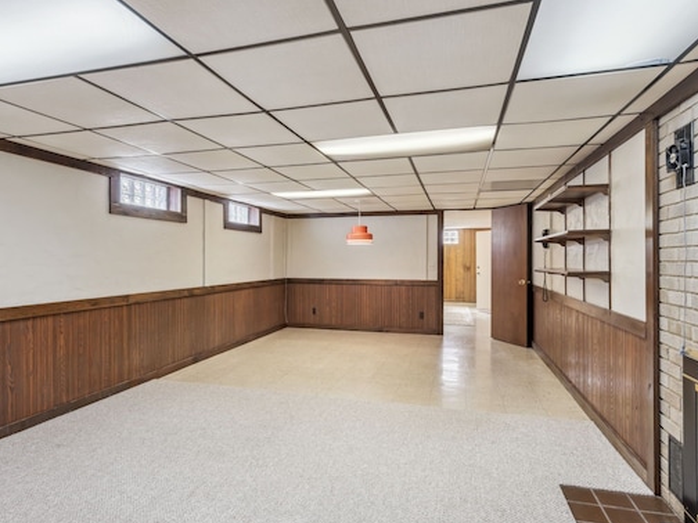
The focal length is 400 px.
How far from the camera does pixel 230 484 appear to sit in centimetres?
244

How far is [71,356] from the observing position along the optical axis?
366 cm

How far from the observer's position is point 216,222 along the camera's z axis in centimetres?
590

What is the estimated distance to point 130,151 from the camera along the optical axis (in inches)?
135

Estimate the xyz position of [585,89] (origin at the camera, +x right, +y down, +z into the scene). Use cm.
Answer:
(125, -92, 217)

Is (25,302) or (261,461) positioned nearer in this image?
(261,461)

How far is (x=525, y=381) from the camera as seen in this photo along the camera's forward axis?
182 inches

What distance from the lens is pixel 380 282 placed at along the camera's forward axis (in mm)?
7755

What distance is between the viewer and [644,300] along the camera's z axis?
260 centimetres

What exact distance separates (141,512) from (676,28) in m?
3.35

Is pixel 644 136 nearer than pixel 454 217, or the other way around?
pixel 644 136

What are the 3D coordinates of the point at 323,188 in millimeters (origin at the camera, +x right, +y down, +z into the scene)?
(-336, -944, 5236)

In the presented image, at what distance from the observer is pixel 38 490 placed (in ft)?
7.75

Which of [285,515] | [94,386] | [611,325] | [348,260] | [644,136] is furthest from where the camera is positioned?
[348,260]

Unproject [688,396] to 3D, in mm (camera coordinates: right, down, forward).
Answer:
(1685, 670, 2025)

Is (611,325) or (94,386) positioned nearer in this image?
(611,325)

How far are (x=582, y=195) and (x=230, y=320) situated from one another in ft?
16.2

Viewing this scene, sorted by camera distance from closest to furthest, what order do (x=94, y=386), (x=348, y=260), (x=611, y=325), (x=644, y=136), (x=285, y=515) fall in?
(x=285, y=515) → (x=644, y=136) → (x=611, y=325) → (x=94, y=386) → (x=348, y=260)

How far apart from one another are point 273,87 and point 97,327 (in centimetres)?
316

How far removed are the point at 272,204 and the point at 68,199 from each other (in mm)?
3339

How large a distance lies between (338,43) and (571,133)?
6.88 ft

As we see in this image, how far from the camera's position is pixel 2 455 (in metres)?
2.79

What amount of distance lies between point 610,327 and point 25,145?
193 inches
